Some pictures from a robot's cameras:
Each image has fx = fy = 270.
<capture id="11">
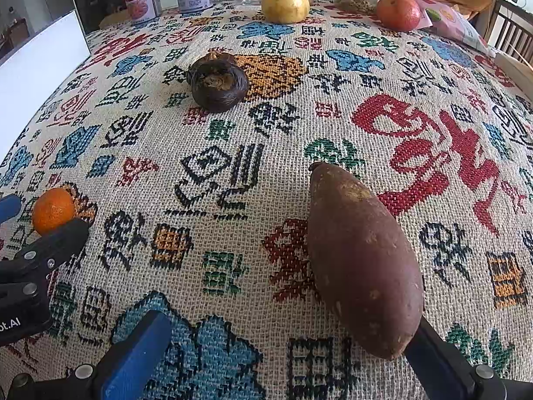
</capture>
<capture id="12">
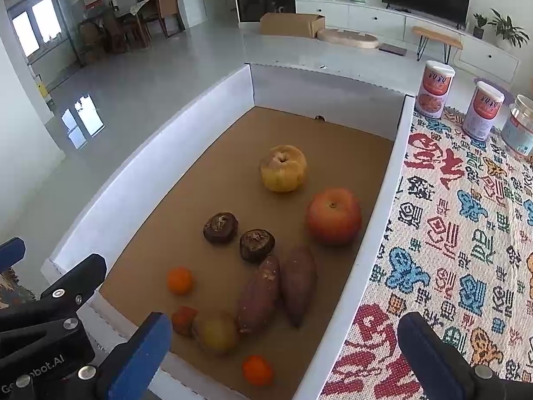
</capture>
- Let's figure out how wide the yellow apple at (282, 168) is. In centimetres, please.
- around 6.1cm
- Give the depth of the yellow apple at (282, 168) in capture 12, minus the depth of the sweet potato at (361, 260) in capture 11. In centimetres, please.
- 24.4cm
